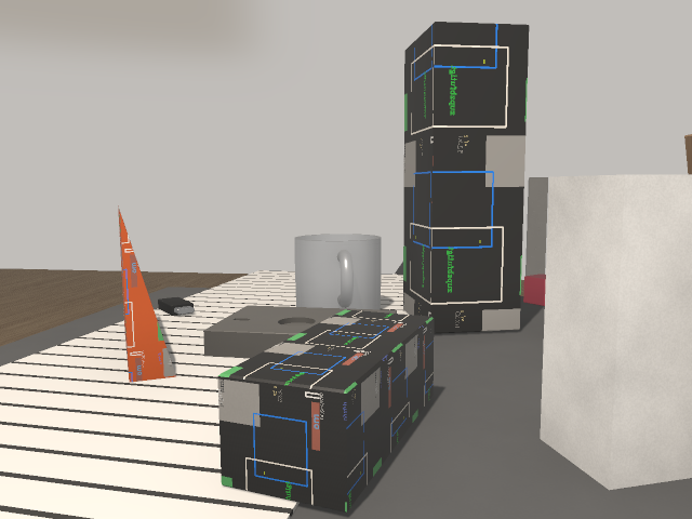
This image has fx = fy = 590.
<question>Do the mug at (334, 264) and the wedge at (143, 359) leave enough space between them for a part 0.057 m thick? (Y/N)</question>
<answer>Y</answer>
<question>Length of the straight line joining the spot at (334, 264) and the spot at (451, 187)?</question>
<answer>~0.115 m</answer>
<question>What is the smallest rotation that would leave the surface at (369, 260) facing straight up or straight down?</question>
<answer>~90 degrees</answer>
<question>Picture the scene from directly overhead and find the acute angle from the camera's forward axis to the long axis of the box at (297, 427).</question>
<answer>~22 degrees</answer>
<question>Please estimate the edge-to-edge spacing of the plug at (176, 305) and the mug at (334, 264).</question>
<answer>~0.086 m</answer>
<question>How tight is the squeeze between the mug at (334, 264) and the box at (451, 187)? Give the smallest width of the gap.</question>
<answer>~0.019 m</answer>
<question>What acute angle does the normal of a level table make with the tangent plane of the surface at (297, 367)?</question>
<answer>~90 degrees</answer>
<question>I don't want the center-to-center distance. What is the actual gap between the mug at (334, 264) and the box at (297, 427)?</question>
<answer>~0.131 m</answer>
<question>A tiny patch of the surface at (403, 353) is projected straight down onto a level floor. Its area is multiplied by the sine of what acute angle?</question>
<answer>~1 degree</answer>
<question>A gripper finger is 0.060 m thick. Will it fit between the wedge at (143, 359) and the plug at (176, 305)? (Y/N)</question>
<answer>N</answer>
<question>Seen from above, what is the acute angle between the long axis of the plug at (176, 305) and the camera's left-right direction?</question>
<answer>~54 degrees</answer>
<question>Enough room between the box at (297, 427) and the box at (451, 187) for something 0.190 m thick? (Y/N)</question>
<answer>N</answer>
